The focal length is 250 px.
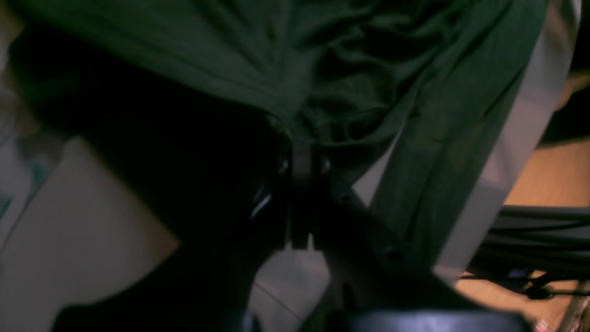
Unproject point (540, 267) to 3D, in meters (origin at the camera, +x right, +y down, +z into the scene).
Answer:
(0.287, 0.118, 0.293)

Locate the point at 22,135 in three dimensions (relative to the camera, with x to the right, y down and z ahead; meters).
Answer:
(-0.181, -0.022, 0.159)

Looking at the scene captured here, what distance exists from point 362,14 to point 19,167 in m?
0.262

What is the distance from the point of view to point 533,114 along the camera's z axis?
0.265 meters

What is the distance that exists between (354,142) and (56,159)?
8.01 inches

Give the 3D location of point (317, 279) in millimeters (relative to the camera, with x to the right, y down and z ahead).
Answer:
(14, 90, 204)

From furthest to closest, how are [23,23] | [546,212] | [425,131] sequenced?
1. [546,212]
2. [425,131]
3. [23,23]

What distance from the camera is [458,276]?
0.235 meters

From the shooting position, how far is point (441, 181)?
0.232 m

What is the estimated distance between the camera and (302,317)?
0.200 metres

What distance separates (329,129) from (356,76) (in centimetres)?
4.7

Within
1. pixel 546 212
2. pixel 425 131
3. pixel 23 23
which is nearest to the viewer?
pixel 23 23

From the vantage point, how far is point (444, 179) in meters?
0.233

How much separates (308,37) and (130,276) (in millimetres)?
212

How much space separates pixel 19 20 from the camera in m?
0.142

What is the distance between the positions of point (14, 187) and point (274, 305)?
19.4 centimetres

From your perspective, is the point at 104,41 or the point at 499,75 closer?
the point at 104,41

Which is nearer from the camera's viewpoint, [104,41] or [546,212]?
[104,41]

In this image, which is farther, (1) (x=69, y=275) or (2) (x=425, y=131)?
(2) (x=425, y=131)

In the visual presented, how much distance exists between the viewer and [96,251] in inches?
6.62

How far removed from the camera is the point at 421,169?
8.93 inches

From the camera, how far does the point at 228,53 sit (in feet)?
0.557

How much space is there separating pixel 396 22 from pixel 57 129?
256mm
